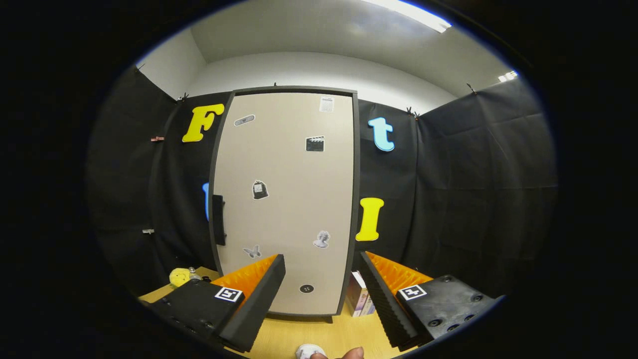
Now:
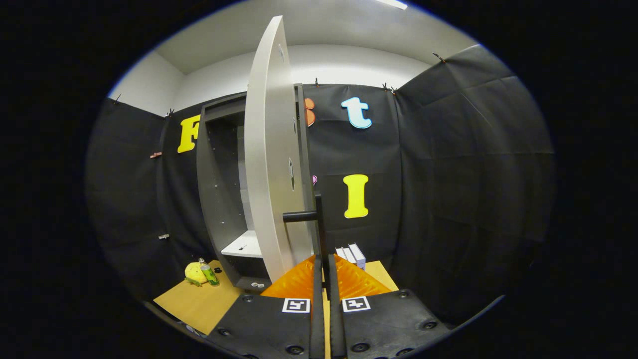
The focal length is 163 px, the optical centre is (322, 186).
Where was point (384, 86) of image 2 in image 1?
[408, 109]
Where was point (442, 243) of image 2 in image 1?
[444, 270]
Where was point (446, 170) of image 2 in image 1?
[458, 200]
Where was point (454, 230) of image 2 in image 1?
[457, 258]
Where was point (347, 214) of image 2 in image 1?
[358, 237]
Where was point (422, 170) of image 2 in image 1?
[435, 198]
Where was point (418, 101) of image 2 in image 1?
[442, 130]
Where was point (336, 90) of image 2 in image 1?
[364, 107]
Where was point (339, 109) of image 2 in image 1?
[365, 127]
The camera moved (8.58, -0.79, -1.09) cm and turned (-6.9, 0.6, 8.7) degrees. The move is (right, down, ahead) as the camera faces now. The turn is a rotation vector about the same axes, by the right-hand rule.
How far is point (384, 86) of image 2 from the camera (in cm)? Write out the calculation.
In image 1: (408, 109)
Lens distortion: too large to triangulate
Estimated depth ≈ 92.5 cm
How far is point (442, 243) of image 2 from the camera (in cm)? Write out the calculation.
In image 1: (444, 270)
Lens distortion: too large to triangulate
Estimated depth ≈ 72.4 cm
